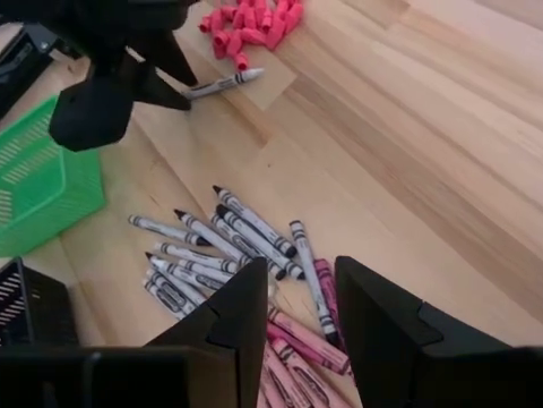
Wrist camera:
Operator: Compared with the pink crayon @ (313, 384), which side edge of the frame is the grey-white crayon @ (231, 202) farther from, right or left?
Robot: right
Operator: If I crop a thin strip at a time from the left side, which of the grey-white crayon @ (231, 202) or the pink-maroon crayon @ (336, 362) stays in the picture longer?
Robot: the pink-maroon crayon
